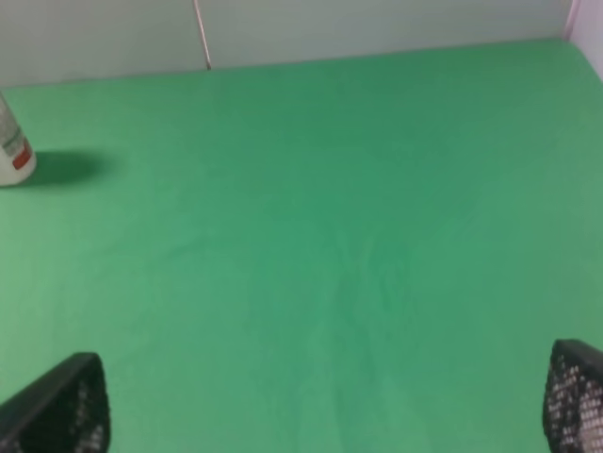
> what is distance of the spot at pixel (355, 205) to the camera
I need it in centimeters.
Somewhere near 49.6 centimetres.
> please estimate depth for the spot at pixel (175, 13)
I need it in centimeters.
Looks like 59.2 centimetres.
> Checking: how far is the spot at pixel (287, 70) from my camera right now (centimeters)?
The camera is 63.6 centimetres from the spot at pixel (287, 70).
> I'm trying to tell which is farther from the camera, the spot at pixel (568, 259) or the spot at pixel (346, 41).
The spot at pixel (346, 41).
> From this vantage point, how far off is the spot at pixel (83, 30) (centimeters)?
Looks like 59.6 centimetres.
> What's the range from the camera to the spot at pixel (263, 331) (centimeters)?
I'd estimate 41.4 centimetres.
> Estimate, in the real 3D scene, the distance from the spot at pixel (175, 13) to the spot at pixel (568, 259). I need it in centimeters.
~43.9 centimetres
